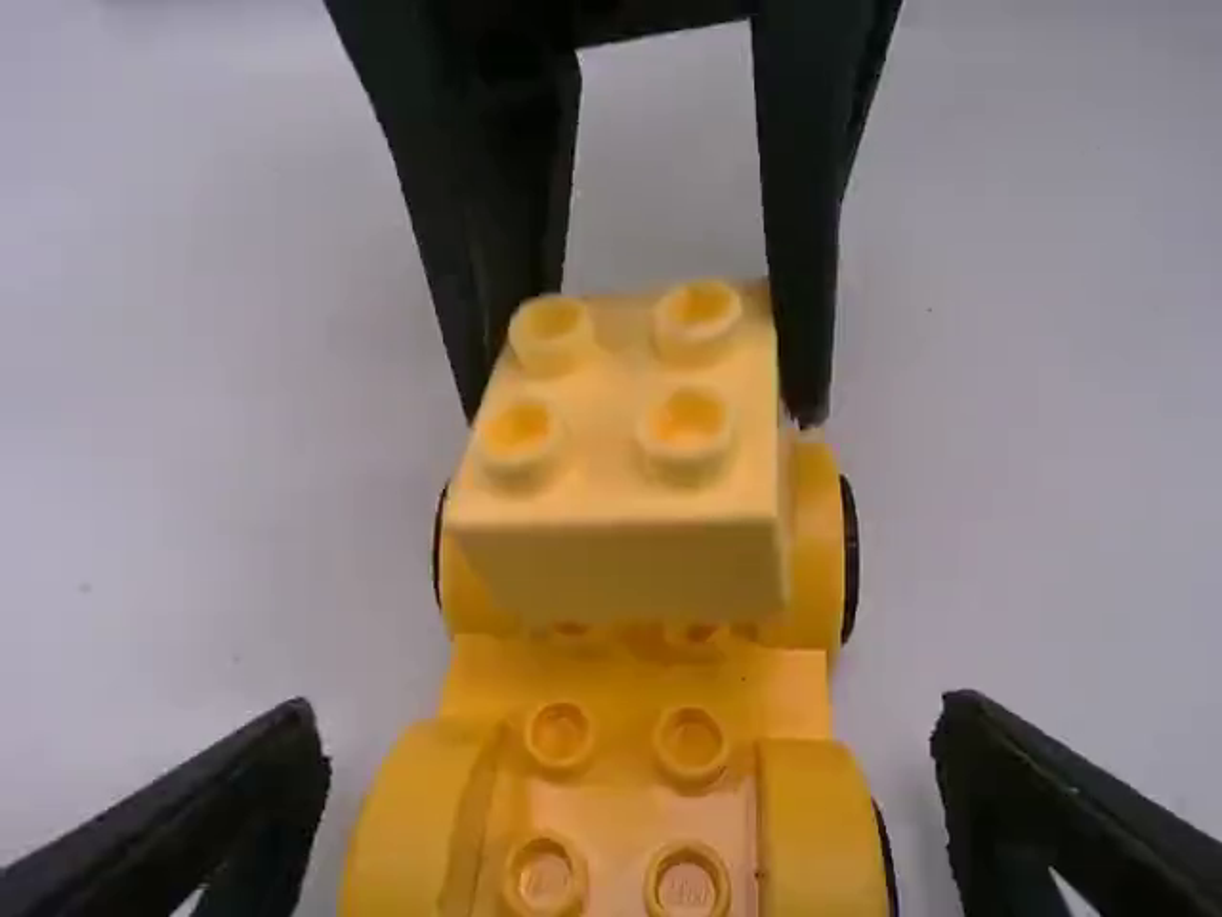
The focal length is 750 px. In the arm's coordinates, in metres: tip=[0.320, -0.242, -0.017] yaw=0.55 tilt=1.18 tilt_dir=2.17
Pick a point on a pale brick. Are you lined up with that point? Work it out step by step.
Pale brick: at (621, 568)
Spot straight below the gripper: (631, 736)
Offset right in the picture ≈ 0.003 m
Offset up in the picture ≈ 0.010 m
Picture right, in the arm's axes = (cos(yaw), sin(yaw)) = (cos(0.55), sin(0.55)) = (0.853, 0.523)
Picture up, in the arm's axes = (-sin(yaw), cos(yaw)) = (-0.523, 0.853)
Move = offset right × picture right + offset up × picture up = 0.003 × (0.853, 0.523) + 0.010 × (-0.523, 0.853) = (-0.003, 0.010) m
New position = tip + move = (0.320, -0.242) + (-0.003, 0.010) = (0.317, -0.232) m
Distance to move = √((-0.003)² + 0.010²) = 0.010 m
Lined up (within 0.02 m)? 0.010 < 0.02, so yes
